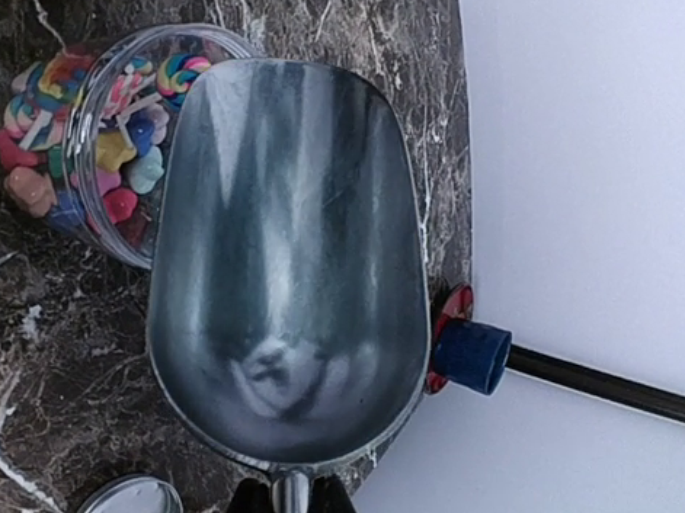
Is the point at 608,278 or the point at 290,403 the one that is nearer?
the point at 290,403

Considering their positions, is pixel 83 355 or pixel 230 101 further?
pixel 83 355

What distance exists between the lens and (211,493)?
1.135 ft

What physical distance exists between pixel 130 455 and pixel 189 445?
0.166 ft

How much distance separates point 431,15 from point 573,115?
0.223 metres

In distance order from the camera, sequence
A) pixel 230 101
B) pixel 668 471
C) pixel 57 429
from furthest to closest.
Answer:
pixel 668 471 > pixel 57 429 > pixel 230 101

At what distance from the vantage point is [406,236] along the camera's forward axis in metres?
0.117

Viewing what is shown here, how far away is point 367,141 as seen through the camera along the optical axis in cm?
12.4

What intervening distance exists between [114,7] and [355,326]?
19.8 cm

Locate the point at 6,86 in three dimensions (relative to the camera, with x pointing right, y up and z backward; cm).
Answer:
(-14.1, 7.3, -16.9)

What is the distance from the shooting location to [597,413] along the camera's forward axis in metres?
0.710

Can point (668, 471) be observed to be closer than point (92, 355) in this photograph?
No

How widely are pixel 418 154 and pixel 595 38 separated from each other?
0.847 ft

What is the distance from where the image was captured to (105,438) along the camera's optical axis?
0.254 m

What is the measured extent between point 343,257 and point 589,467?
71.0cm

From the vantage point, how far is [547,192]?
630mm

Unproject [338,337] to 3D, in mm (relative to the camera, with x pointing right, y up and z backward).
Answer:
(-1, -18, -109)

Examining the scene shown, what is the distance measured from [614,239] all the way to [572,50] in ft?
0.838

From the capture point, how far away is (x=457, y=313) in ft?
2.252

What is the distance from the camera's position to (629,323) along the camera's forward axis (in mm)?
658

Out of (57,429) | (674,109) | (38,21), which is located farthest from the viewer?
(674,109)

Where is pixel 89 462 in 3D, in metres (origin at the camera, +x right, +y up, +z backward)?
(-0.144, -0.122, -0.247)

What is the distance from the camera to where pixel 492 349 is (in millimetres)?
603
